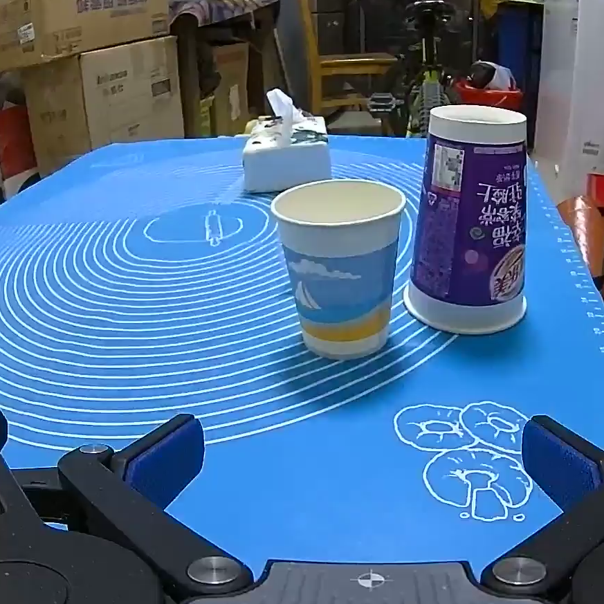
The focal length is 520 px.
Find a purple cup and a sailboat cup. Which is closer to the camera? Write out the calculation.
Purple cup: pixel (470, 224), depth: about 28.1 cm
Sailboat cup: pixel (342, 269), depth: about 25.4 cm
Comparison: 25.4 < 28.1
Closer: sailboat cup
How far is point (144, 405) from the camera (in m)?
0.255
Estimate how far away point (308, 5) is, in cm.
187.6
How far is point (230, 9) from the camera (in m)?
1.452
